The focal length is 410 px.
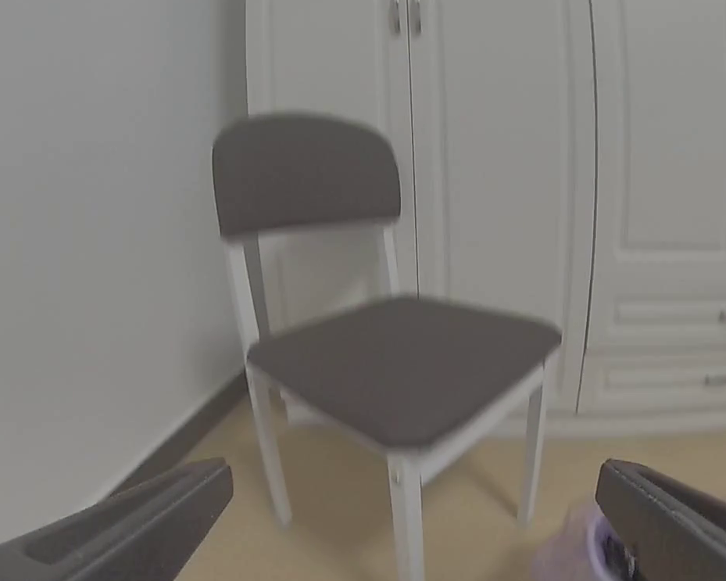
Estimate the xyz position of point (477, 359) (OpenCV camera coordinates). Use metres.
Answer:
(0.150, 0.092, 0.522)

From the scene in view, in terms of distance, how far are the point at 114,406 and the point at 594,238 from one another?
3.655 feet

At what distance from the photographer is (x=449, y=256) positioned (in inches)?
35.27

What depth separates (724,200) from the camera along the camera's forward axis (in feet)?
2.258

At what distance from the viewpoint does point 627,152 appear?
727mm

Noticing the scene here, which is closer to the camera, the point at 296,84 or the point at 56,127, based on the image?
the point at 56,127

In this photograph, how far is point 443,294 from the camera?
0.926 m

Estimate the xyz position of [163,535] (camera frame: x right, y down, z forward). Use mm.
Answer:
(-41, 49, 71)

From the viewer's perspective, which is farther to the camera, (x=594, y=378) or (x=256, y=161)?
(x=594, y=378)

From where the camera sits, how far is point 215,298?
1187mm

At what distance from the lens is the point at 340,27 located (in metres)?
0.807

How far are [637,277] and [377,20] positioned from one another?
32.49 inches

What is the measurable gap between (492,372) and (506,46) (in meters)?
0.678

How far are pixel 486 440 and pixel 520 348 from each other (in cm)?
57.1

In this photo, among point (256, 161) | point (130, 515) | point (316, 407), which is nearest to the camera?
point (130, 515)

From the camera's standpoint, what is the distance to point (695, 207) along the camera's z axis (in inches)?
28.16

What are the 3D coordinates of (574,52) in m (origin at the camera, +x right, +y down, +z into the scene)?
(0.436, -0.502, 0.696)

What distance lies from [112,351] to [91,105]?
517mm

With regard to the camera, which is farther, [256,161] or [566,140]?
[566,140]

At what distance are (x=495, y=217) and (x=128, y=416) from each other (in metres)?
0.937

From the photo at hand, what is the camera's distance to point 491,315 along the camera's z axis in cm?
67.5

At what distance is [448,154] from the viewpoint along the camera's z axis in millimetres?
831

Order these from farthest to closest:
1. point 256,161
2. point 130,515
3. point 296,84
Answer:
1. point 296,84
2. point 256,161
3. point 130,515
